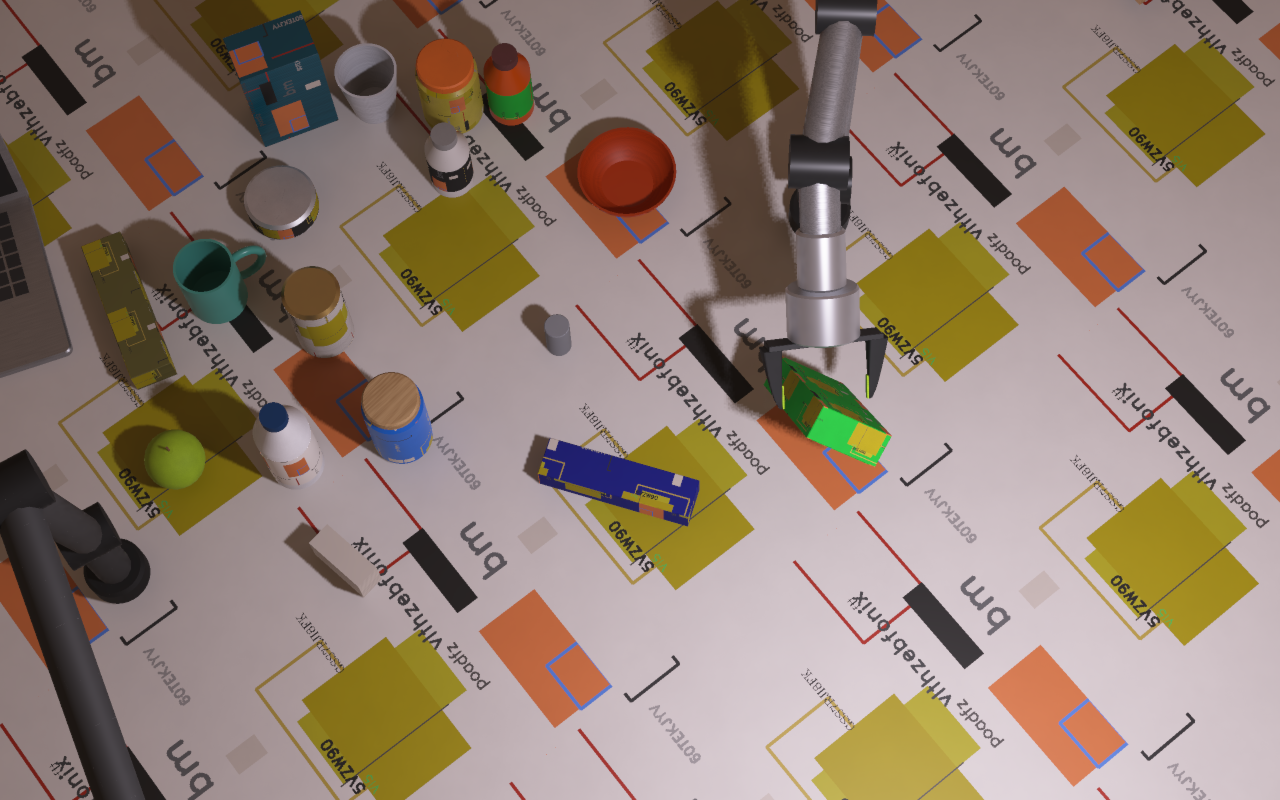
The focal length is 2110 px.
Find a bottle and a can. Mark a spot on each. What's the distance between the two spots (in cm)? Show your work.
Bottle: at (288, 446), depth ≈ 228.4 cm
Can: at (281, 202), depth ≈ 248.5 cm
Offset across the image ≈ 28.6 cm
Depth offset = 248.5 − 228.4 = 20.1 cm
Straight-line distance = √(offset across the image² + depth offset²) = √(28.6² + 20.1²) = 35.0 cm
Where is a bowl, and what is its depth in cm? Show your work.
Position in the image: (626, 172)
Edges: (594, 205), (659, 139)
Apparent size = √((659 − 594)² + (205 − 139)²) = 93 px
Real size ≈ 11.2 cm
Distance from the camera = focal length × real size / apparent size = 2110 × 11.2 / 93 = 254.1 cm
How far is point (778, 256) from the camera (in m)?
2.492
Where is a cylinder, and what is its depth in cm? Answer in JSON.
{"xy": [557, 335], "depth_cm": 239.7}
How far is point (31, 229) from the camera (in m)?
2.502
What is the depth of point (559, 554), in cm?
236.7
